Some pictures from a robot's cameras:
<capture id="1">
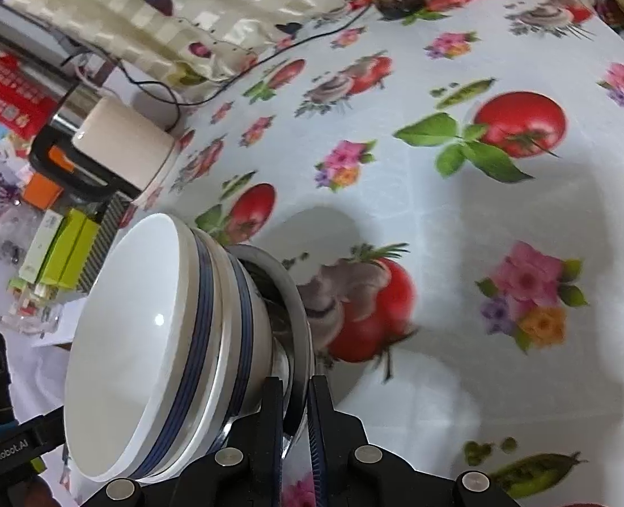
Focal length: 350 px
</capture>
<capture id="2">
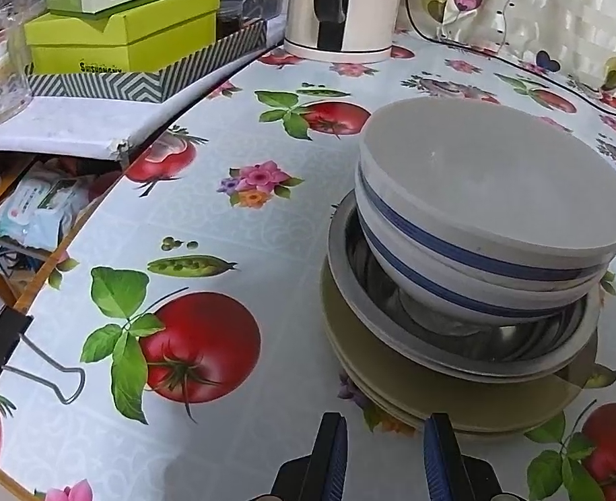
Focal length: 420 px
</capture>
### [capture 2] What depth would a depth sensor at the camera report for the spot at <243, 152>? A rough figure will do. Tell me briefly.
Around 331 mm.

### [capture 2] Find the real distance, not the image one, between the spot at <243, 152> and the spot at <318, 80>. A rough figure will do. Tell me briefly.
Roughly 166 mm.

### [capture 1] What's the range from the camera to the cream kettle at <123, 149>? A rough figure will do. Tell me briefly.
The camera is 501 mm from the cream kettle at <123, 149>.

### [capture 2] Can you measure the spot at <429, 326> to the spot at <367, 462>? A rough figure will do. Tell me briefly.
71 mm or so.

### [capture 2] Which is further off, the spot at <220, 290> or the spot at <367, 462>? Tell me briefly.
The spot at <220, 290> sits farther back.

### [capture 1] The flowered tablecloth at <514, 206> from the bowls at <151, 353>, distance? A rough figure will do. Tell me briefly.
I'd say 210 mm.

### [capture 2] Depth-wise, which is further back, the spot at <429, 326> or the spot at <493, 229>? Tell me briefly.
My answer is the spot at <429, 326>.

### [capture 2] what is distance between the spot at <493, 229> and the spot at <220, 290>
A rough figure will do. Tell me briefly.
Just about 165 mm.

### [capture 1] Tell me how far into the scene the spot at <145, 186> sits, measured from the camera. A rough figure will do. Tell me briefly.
Looks like 549 mm.

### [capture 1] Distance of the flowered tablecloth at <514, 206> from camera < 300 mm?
Yes

